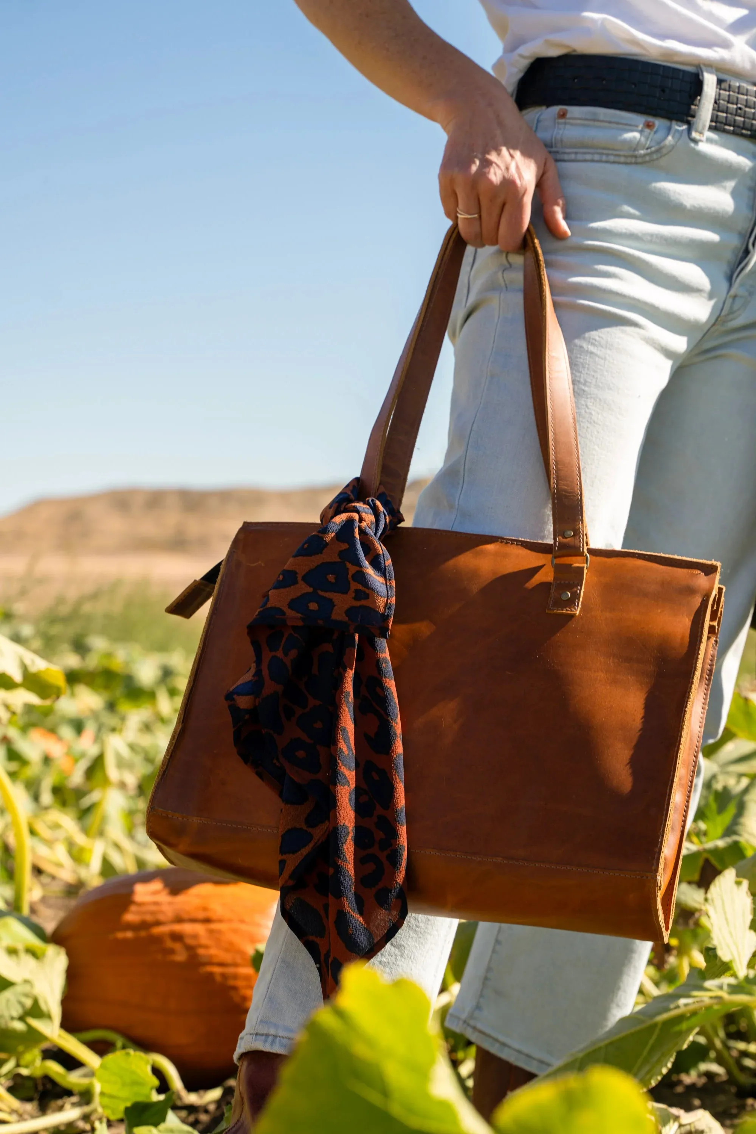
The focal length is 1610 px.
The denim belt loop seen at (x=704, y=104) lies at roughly 1.30 metres from the camera.
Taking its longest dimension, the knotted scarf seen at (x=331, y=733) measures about 0.35 metres.
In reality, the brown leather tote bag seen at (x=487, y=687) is 0.39 metres wide.
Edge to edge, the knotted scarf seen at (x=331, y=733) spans 0.12 metres.
